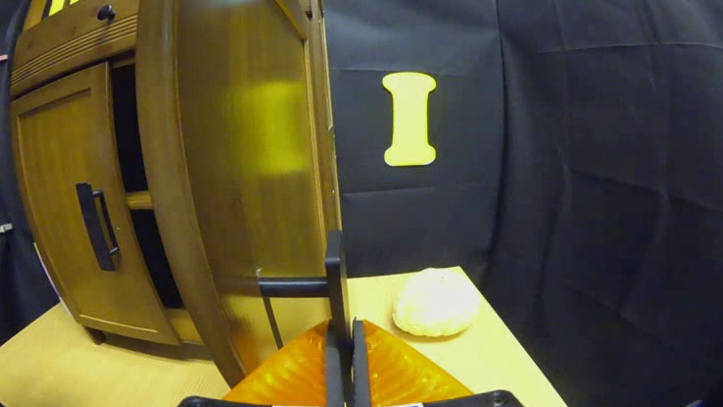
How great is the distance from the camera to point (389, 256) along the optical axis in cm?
85.9

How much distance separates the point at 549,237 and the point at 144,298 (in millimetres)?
930

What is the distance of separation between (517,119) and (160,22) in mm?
961

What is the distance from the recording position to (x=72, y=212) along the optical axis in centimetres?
21.2

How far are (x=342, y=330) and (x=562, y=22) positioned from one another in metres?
0.989

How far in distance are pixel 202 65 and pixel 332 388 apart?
12.6cm

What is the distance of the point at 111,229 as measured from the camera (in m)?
0.224

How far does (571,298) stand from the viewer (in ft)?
2.296

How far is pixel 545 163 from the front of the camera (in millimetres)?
786

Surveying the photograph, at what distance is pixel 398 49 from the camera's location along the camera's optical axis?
30.15 inches

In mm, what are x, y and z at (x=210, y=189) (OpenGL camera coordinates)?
(-51, 5, -97)

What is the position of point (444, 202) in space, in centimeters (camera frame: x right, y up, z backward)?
(23.1, 0.1, -85.2)

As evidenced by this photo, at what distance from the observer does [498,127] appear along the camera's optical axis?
0.840 metres

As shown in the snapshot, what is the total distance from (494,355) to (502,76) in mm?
867

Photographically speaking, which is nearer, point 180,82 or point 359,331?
point 180,82

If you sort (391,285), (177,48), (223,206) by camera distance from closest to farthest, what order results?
(177,48), (223,206), (391,285)

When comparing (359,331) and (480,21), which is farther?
(480,21)

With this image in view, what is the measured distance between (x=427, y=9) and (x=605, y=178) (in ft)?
2.444

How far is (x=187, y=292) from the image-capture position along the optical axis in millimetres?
92

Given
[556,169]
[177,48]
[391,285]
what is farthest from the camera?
[556,169]

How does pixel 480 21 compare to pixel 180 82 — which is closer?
pixel 180 82

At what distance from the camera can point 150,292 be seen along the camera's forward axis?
0.251 meters

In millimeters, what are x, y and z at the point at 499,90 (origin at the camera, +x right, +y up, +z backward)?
(422, 374, -824)
